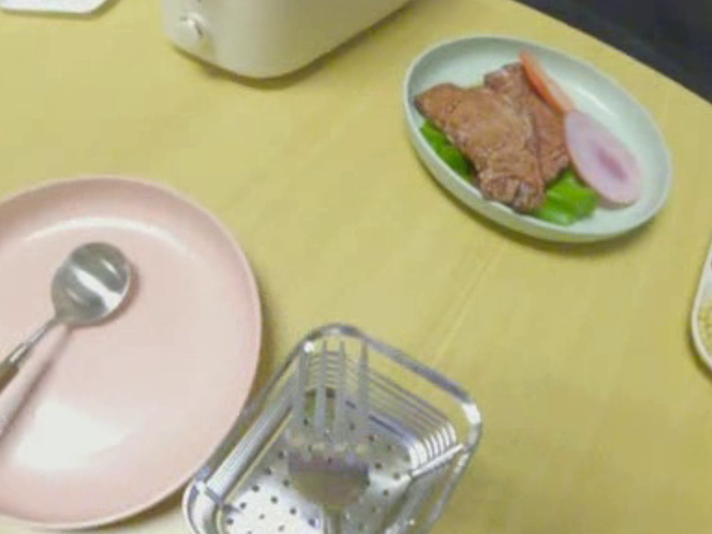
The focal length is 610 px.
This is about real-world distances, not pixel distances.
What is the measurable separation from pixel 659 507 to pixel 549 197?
228 millimetres

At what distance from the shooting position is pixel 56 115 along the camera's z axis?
0.410 metres

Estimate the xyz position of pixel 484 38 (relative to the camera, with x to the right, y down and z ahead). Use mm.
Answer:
(101, -210, 443)

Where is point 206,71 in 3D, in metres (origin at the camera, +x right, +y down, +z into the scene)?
(-0.114, -0.178, 0.443)

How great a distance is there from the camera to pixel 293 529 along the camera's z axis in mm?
252

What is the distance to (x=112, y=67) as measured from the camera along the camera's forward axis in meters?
0.441

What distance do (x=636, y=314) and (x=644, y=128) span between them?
0.176 meters

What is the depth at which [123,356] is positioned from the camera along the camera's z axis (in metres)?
0.310

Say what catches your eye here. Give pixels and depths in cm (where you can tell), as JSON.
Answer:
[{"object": "pink plate", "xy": [143, 386], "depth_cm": 30.2}, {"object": "fork", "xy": [329, 460]}, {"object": "wire cutlery holder", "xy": [440, 423]}]

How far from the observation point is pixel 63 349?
30.9 centimetres

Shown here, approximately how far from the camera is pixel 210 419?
0.946 feet

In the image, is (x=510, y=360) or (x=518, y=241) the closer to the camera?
(x=510, y=360)

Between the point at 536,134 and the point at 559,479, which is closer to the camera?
the point at 559,479

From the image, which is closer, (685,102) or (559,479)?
(559,479)

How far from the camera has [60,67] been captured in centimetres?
44.0

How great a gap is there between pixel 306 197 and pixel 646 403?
0.842 feet

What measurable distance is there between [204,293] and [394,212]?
133 mm

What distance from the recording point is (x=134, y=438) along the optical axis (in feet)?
0.939
